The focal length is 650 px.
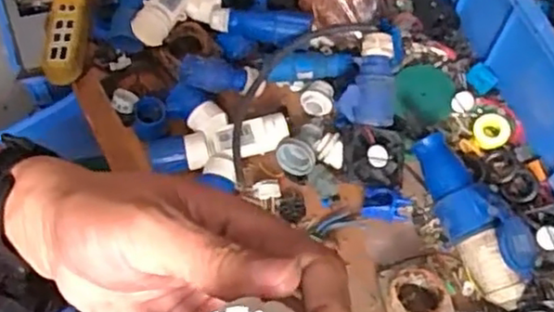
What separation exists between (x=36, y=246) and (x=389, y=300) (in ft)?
1.937

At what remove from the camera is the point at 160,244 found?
0.215 meters

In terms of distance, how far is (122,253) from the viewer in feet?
0.719

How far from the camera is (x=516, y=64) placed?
913mm

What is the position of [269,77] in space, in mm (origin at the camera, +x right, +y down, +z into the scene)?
(-12, -111, 938)

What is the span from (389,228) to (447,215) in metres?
0.088

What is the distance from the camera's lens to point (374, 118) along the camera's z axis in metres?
0.884

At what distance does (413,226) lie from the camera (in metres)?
0.885

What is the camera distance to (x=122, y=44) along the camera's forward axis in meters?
0.960

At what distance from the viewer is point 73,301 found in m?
0.268

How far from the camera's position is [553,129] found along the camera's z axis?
872 millimetres

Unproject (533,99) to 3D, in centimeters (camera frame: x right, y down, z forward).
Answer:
(34.1, -7.4, 89.7)

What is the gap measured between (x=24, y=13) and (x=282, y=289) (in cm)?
136.8

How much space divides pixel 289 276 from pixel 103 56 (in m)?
0.858

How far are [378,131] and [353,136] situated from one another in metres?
0.035

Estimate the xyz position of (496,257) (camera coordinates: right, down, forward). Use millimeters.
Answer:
(265, 124, 802)

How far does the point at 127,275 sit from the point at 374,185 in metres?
0.687

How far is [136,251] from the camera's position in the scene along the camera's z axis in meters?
0.218

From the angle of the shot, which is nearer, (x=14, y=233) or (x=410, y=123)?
(x=14, y=233)
